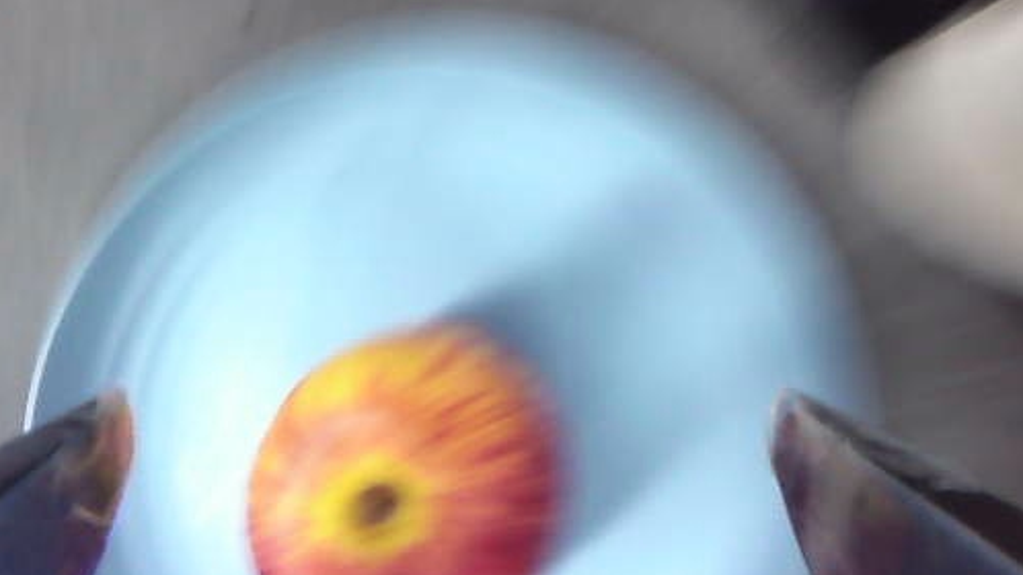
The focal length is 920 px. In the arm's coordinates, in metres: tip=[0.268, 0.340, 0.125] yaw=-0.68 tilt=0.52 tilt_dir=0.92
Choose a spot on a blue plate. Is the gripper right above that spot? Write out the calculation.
Blue plate: at (397, 173)
Where the gripper would land: (459, 407)
Gap right in the image ~ -0.019 m
Gap up in the image ~ 0.060 m
Image right, in the arm's axes = (cos(yaw), sin(yaw)) = (cos(-0.68), sin(-0.68)) = (0.778, -0.629)
Image up, in the arm's axes = (-sin(yaw), cos(yaw)) = (0.629, 0.778)
Move = gap right * image right + gap up * image up = -0.019 * (0.778, -0.629) + 0.060 * (0.629, 0.778) = (0.023, 0.059) m
New position = tip + move = (0.268, 0.340) + (0.023, 0.059) = (0.291, 0.399) m
Length of the move = sqrt(0.023**2 + 0.059**2) = 0.063 m
Lined up (within 0.02 m)? 0.063 >= 0.02, so no
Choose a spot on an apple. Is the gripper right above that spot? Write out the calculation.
Apple: at (407, 475)
Where the gripper would land: (459, 407)
Gap right in the image ~ -0.010 m
Gap up in the image ~ -0.013 m
Image right, in the arm's axes = (cos(yaw), sin(yaw)) = (cos(-0.68), sin(-0.68)) = (0.778, -0.629)
Image up, in the arm's axes = (-sin(yaw), cos(yaw)) = (0.629, 0.778)
Move = gap right * image right + gap up * image up = -0.010 * (0.778, -0.629) + (-0.013) * (0.629, 0.778) = (-0.016, -0.004) m
New position = tip + move = (0.268, 0.340) + (-0.016, -0.004) = (0.252, 0.336) m
Length of the move = sqrt((-0.016)**2 + (-0.004)**2) = 0.016 m
Lined up (within 0.02 m)? 0.016 < 0.02, so yes
